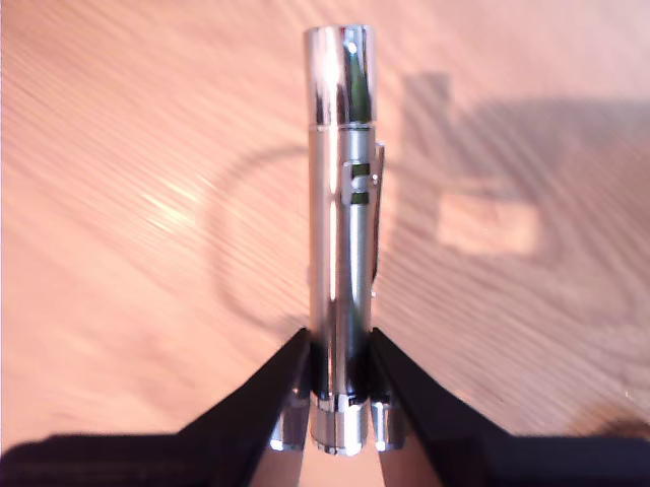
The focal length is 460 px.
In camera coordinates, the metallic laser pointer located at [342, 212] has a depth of 109 mm.
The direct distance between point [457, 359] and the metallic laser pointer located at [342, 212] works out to 116 mm.
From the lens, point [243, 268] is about 195 mm away.
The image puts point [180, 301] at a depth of 198 mm.
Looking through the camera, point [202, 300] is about 198 mm away.
